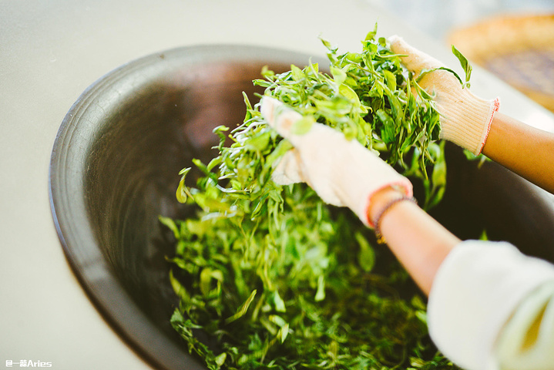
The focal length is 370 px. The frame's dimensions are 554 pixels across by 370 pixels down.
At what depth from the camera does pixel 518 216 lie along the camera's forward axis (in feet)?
2.45

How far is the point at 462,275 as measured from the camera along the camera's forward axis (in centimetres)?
40

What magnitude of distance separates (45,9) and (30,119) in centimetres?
36

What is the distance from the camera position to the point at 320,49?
104 cm

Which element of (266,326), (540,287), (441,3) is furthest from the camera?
(441,3)

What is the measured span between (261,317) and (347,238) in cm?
36

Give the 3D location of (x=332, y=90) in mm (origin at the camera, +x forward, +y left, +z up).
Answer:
(589, -89, 151)

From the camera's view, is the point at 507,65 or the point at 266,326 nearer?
the point at 266,326

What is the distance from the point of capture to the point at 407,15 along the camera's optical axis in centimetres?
282

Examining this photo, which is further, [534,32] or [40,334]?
[534,32]

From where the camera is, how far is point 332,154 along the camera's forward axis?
0.51 metres

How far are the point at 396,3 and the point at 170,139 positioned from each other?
274cm

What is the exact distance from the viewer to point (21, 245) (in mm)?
557

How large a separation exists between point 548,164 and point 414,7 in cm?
267

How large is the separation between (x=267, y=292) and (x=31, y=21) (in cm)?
81

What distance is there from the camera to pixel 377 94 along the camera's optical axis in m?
0.64

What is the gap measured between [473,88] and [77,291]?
1.08 meters

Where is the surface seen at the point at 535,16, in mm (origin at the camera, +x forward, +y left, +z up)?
(2127, -1488, 970)

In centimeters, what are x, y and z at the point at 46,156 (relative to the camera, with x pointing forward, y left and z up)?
(64, 40, 5)

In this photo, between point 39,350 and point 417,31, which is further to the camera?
point 417,31

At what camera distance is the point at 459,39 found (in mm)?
1946

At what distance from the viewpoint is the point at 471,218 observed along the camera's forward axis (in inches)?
33.2

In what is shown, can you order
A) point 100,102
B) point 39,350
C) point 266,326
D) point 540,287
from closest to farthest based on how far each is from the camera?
point 540,287 → point 39,350 → point 100,102 → point 266,326
